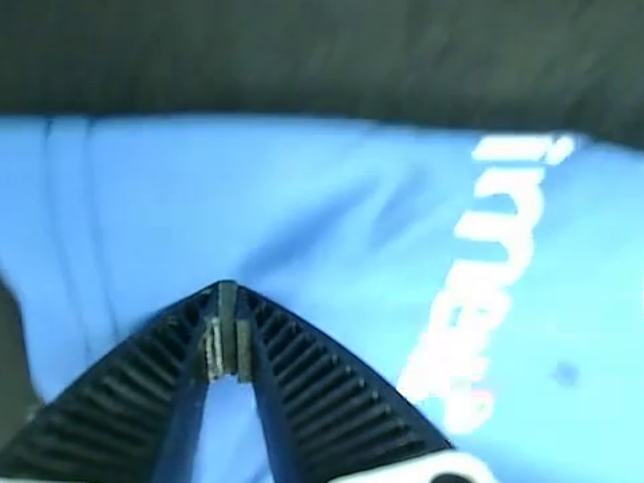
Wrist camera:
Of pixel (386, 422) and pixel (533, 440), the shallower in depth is pixel (386, 422).
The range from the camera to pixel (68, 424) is 8.7 centimetres.
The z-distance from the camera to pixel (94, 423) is 8.8 centimetres.
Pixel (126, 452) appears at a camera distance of 8.5 centimetres.
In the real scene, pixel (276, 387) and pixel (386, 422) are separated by 1.9 centimetres, point to point.
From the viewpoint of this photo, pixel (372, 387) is 10.0 centimetres away.
